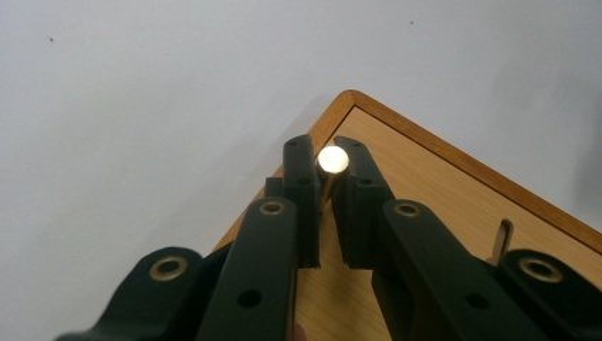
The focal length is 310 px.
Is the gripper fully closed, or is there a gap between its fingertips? It is slightly open, with a narrow gap between its fingertips.
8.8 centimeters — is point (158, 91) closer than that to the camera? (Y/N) N
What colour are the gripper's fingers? The gripper's fingers are black.
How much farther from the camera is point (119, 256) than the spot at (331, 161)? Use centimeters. Depth difference is 2.4 centimeters.
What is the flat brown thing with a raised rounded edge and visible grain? A wooden board or tabletop
